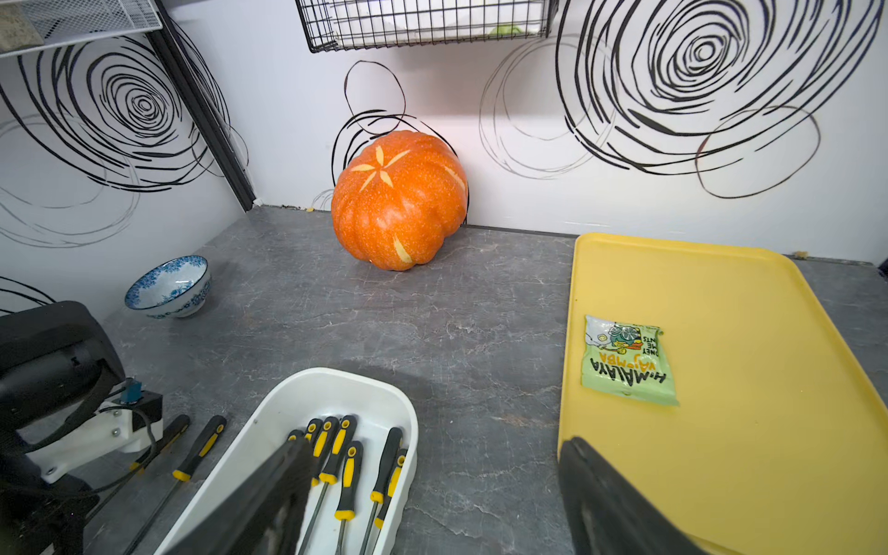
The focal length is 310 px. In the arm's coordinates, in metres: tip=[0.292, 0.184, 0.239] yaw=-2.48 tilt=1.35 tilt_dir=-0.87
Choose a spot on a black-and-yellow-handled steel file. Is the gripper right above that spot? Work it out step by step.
Black-and-yellow-handled steel file: at (343, 513)
Spot straight below the gripper: below the image
Offset right in the image ~ -0.118 m
Offset up in the image ~ 0.047 m
Image right, in the arm's axes = (cos(yaw), sin(yaw)) = (cos(-2.48), sin(-2.48)) = (-0.789, -0.614)
Image up, in the arm's axes = (-sin(yaw), cos(yaw)) = (0.614, -0.789)
Move = offset right * image right + offset up * image up = -0.118 * (-0.789, -0.614) + 0.047 * (0.614, -0.789) = (0.122, 0.035) m
New position = tip + move = (0.292, 0.184) + (0.122, 0.035) = (0.414, 0.219) m
Distance to move = sqrt(0.122**2 + 0.035**2) = 0.127 m
Lined up (within 0.02 m)? 0.127 >= 0.02, so no
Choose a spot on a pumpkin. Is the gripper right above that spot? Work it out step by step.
Pumpkin: at (399, 206)
Spot straight below the gripper: below the image
Offset right in the image ~ -0.072 m
Offset up in the image ~ 0.352 m
Image right, in the arm's axes = (cos(yaw), sin(yaw)) = (cos(-2.48), sin(-2.48)) = (-0.789, -0.614)
Image up, in the arm's axes = (-sin(yaw), cos(yaw)) = (0.614, -0.789)
Move = offset right * image right + offset up * image up = -0.072 * (-0.789, -0.614) + 0.352 * (0.614, -0.789) = (0.273, -0.234) m
New position = tip + move = (0.292, 0.184) + (0.273, -0.234) = (0.565, -0.050) m
Distance to move = sqrt(0.273**2 + (-0.234)**2) = 0.360 m
Lined up (within 0.02 m)? 0.360 >= 0.02, so no
